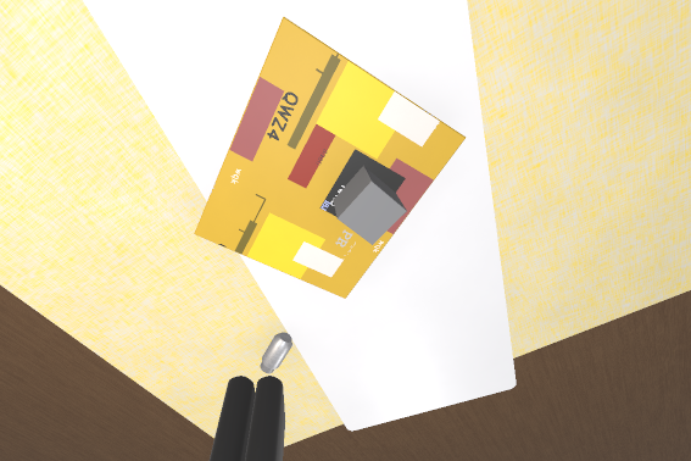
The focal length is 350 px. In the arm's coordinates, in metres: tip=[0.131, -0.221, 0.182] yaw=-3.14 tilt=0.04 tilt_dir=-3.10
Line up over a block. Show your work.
Block: pixel (368, 206)
Going straight down, the gripper lands at: (282, 171)
Gap right in the picture ≈ 0.062 m
Gap up in the picture ≈ -0.014 m
Picture right, in the arm's axes = (cos(yaw), sin(yaw)) = (cos(-3.14), sin(-3.14)) = (-1.000, -0.002)
Picture up, in the arm's axes = (-sin(yaw), cos(yaw)) = (0.002, -1.000)
Move = gap right × picture right + gap up × picture up = 0.062 × (-1.000, -0.002) + (-0.014) × (0.002, -1.000) = (-0.062, 0.014) m
Goal = tip + move = (0.131, -0.221) + (-0.062, 0.014) = (0.069, -0.207) m
Distance to move = √((-0.062)² + 0.014²) = 0.064 m
Lined up before the move (within 0.02 m)? 0.064 ≥ 0.02, so no
